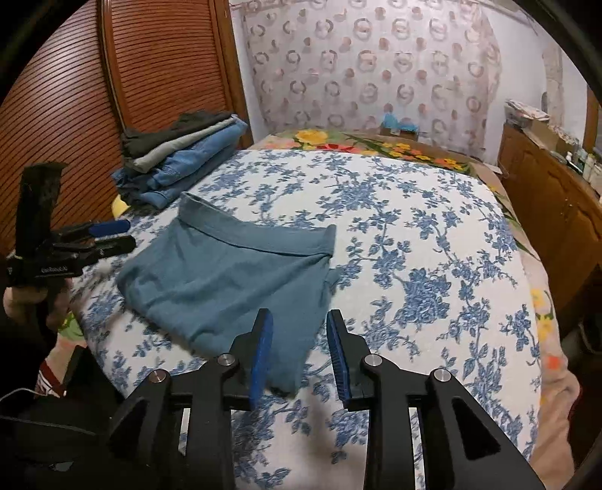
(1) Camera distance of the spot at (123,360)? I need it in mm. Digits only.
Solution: 175
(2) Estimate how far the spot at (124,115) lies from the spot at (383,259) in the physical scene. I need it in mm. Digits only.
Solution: 1001
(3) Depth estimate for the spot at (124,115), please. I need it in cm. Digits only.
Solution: 58.5
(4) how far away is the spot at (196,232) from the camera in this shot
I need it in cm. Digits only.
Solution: 23.7
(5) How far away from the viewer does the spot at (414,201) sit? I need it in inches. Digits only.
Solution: 12.0
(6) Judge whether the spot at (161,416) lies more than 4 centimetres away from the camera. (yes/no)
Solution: yes
